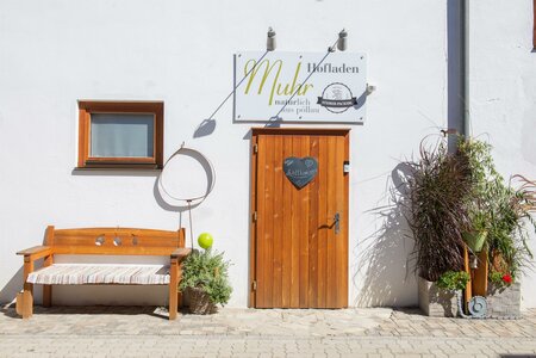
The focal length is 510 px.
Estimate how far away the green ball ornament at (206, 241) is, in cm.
588.3
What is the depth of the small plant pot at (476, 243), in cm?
568.0
